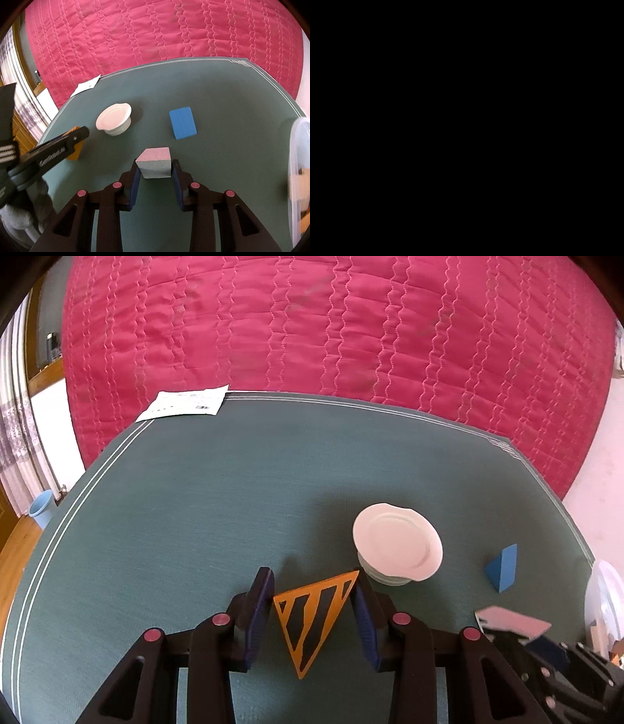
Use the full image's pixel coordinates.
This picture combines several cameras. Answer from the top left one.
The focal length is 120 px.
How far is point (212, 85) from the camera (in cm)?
22.6
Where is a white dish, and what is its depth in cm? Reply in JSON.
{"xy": [114, 119], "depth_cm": 18.0}
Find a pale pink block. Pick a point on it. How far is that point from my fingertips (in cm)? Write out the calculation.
Where the fingertips would meet: pixel (156, 164), depth ~ 12.9 cm
Pale pink block: pixel (155, 163), depth ~ 10.7 cm
Forward = object depth - fingertip depth = 10.7 - 12.9 = -2.2 cm
Right of the fingertips ~ -0.1 cm
Down from the fingertips ~ -0.8 cm
Distance = sqrt(forward**2 + right**2 + down**2) = sqrt((-2.2)**2 + (-0.1)**2 + (-0.8)**2) = 2.3 cm
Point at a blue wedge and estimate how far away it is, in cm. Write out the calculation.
Pixel: (183, 123)
Edges: (179, 108), (186, 137)
Size in the image = sqrt((186 - 179)**2 + (137 - 108)**2) = 30 px
Real size ~ 3.9 cm
Depth = focal length * real size / size in the image = 120 * 3.9 / 30 = 15.6 cm
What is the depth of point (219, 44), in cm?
31.9
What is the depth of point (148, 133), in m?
0.176
